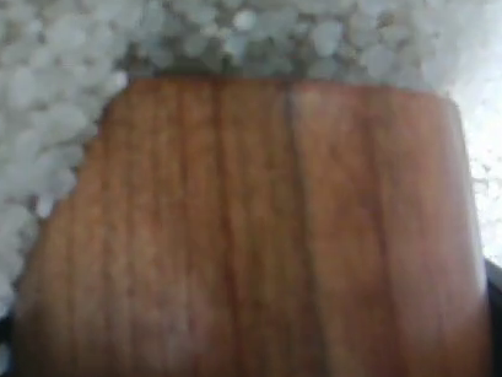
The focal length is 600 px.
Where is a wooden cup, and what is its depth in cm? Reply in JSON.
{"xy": [252, 275], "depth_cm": 7.5}
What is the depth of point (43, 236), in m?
0.084
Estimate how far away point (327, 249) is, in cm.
7.7
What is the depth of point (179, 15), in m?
0.090
